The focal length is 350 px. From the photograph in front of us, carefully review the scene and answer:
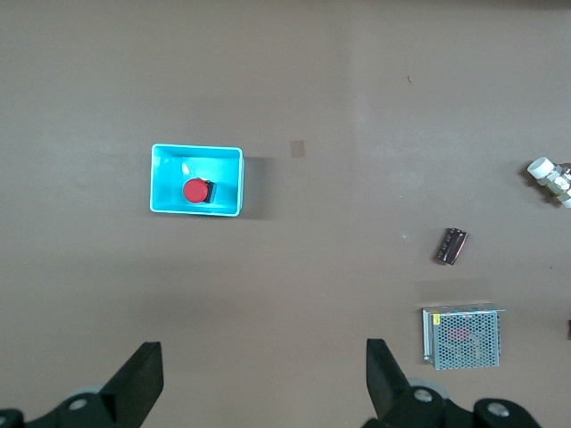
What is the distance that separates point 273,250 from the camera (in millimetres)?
619

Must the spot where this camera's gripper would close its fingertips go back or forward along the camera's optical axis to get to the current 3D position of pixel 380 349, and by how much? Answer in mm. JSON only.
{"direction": "back", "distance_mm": 28}

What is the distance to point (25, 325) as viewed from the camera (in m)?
0.632

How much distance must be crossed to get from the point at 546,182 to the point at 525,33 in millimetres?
260

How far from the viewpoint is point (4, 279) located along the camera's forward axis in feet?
2.063

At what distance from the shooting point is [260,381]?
0.630 m

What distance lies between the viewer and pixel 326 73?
602mm

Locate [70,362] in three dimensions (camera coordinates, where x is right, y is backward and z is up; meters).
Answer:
(-0.404, -0.634, -0.268)

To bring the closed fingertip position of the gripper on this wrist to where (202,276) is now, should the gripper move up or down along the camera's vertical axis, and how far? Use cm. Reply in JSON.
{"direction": "down", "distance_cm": 4.4}

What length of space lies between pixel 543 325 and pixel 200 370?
2.057 feet

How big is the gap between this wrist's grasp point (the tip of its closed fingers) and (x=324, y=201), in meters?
0.464

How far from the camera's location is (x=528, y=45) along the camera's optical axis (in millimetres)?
594

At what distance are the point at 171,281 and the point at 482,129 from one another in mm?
614

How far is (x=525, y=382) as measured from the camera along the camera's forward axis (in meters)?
0.622

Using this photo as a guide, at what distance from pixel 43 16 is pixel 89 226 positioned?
37.7 centimetres

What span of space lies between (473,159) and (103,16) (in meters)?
0.699

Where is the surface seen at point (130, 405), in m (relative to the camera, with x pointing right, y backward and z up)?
(-0.055, -0.119, -0.065)

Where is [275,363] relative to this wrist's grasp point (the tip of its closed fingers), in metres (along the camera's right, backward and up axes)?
(-0.013, -0.464, -0.203)

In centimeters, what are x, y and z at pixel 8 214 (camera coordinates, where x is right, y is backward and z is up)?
(-50.9, -62.3, 0.6)

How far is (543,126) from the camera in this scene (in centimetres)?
60.0

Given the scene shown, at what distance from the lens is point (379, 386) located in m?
0.128

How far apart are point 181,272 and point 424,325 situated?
1.459 ft
